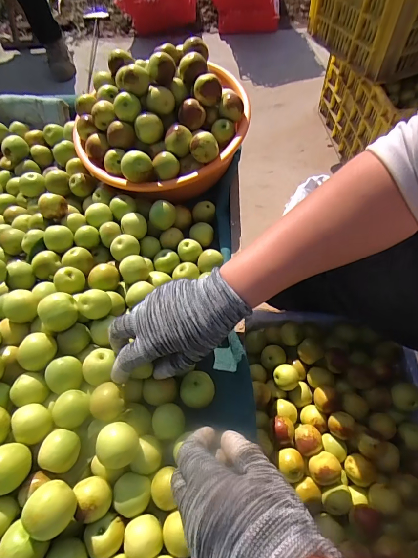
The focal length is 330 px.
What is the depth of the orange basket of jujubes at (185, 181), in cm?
49.4
